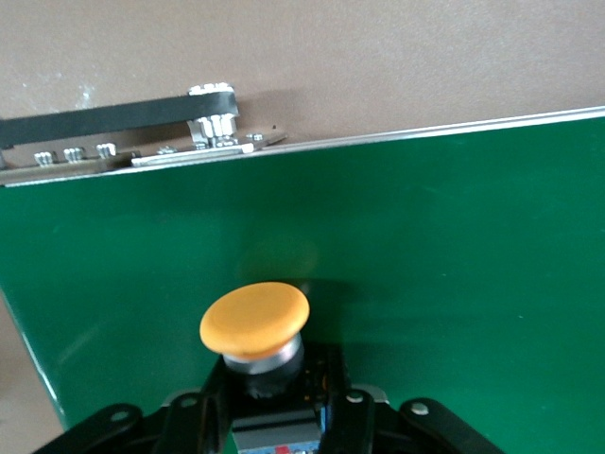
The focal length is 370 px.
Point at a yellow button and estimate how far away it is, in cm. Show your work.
Pixel: (249, 323)
Endpoints: (202, 337), (308, 306)
Size in pixels = sqrt((308 - 202)^2 + (337 - 306)^2) = 110 px
Physical size ≈ 4.0 cm
Depth = focal length * physical size / size in pixels = 370 * 4.0 / 110 = 13.5 cm
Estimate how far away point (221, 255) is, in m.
0.146
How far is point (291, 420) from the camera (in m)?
0.133
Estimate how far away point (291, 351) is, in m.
0.133
